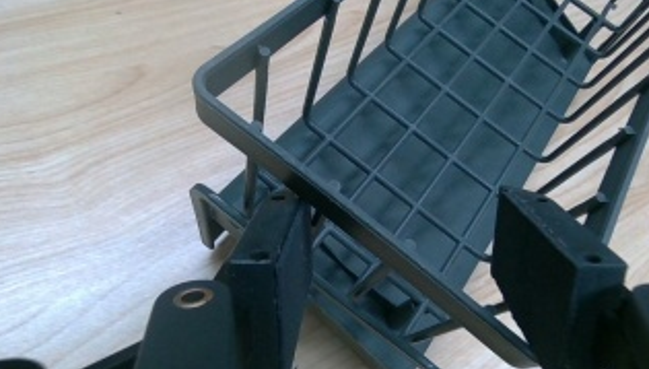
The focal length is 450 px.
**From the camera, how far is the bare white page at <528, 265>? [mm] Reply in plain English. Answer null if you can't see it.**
null

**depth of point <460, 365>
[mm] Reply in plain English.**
Seen from the camera, point <460, 365> lies at a depth of 178 millimetres.

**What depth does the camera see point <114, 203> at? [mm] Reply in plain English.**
The camera sees point <114, 203> at a depth of 192 millimetres.

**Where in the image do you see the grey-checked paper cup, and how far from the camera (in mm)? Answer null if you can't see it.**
null

